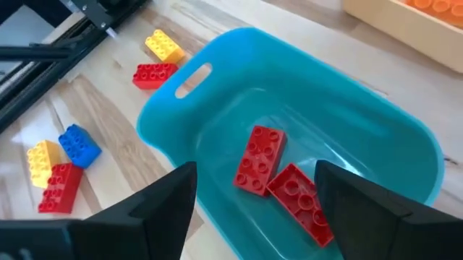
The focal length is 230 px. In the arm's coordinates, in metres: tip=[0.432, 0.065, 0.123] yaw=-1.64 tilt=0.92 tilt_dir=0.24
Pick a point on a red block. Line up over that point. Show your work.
Red block: at (257, 167)
Going straight down, the gripper lands at: (293, 208)
Gap right in the image ≈ -0.028 m
Gap up in the image ≈ 0.037 m
Image right, in the arm's axes = (cos(yaw), sin(yaw)) = (cos(-1.64), sin(-1.64)) = (-0.069, -0.998)
Image up, in the arm's axes = (-sin(yaw), cos(yaw)) = (0.998, -0.069)
Move = gap right * image right + gap up * image up = -0.028 * (-0.069, -0.998) + 0.037 * (0.998, -0.069) = (0.039, 0.025) m
Goal = tip + move = (0.432, 0.065) + (0.039, 0.025) = (0.471, 0.090) m
Distance to move = sqrt(0.039^2 + 0.025^2) = 0.046 m
Lined up to begin with (within 0.02 m)? 0.046 >= 0.02, so no
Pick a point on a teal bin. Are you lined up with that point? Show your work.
Teal bin: at (270, 87)
Going straight down, the gripper lands at: (293, 208)
Gap right in the image ≈ -0.011 m
Gap up in the image ≈ 0.130 m
Image right, in the arm's axes = (cos(yaw), sin(yaw)) = (cos(-1.64), sin(-1.64)) = (-0.069, -0.998)
Image up, in the arm's axes = (-sin(yaw), cos(yaw)) = (0.998, -0.069)
Move = gap right * image right + gap up * image up = -0.011 * (-0.069, -0.998) + 0.130 * (0.998, -0.069) = (0.130, 0.002) m
Goal = tip + move = (0.432, 0.065) + (0.130, 0.002) = (0.562, 0.067) m
Distance to move = sqrt(0.130^2 + 0.002^2) = 0.130 m
Lined up (within 0.02 m)? 0.130 >= 0.02, so no
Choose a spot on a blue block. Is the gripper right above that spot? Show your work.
Blue block: at (81, 147)
Going straight down, the gripper lands at: (293, 208)
Gap right in the image ≈ -0.266 m
Gap up in the image ≈ 0.090 m
Image right, in the arm's axes = (cos(yaw), sin(yaw)) = (cos(-1.64), sin(-1.64)) = (-0.069, -0.998)
Image up, in the arm's axes = (-sin(yaw), cos(yaw)) = (0.998, -0.069)
Move = gap right * image right + gap up * image up = -0.266 * (-0.069, -0.998) + 0.090 * (0.998, -0.069) = (0.108, 0.259) m
Goal = tip + move = (0.432, 0.065) + (0.108, 0.259) = (0.540, 0.324) m
Distance to move = sqrt(0.108^2 + 0.259^2) = 0.281 m
Lined up (within 0.02 m)? 0.281 >= 0.02, so no
